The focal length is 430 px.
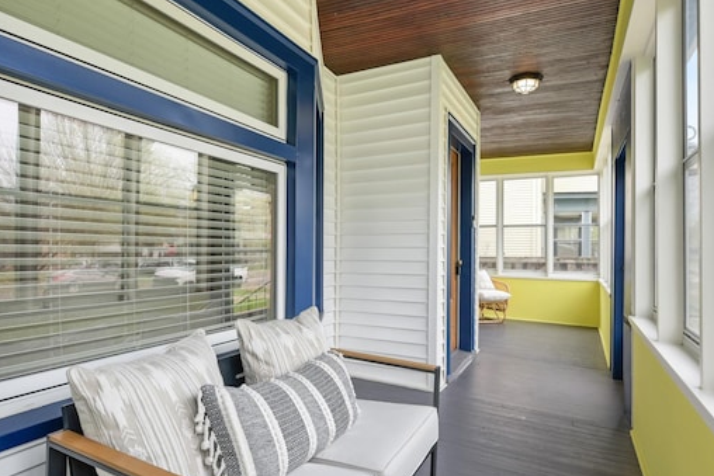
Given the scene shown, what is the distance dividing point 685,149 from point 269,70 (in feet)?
7.35

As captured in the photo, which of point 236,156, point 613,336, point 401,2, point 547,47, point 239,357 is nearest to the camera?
point 239,357

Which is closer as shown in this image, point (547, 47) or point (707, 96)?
point (707, 96)

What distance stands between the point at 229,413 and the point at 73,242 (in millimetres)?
838

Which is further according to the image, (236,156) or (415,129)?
(415,129)

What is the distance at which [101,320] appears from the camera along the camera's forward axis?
1.63 m

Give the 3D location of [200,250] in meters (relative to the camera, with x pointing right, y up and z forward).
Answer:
(-0.78, -0.06, 2.12)

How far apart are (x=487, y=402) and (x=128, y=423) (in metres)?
3.02

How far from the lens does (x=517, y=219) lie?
7.86m

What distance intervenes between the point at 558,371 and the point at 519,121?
121 inches

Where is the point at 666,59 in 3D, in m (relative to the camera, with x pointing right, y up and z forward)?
(1.55, 0.89, 2.25)

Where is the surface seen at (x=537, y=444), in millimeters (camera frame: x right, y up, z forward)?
(1166, -1340, 2786)

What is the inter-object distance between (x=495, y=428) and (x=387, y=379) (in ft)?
3.02

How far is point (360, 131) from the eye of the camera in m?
4.10

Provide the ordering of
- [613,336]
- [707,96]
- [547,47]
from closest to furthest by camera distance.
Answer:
[707,96] → [547,47] → [613,336]

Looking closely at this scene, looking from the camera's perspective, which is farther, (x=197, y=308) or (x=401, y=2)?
(x=401, y=2)

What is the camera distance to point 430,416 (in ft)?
6.85

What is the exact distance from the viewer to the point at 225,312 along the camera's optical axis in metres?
2.30

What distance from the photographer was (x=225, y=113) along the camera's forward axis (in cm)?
220

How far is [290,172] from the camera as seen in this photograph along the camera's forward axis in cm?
273

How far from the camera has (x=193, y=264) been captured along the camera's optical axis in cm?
208

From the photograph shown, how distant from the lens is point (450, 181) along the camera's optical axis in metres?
4.51

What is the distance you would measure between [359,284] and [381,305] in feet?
0.96
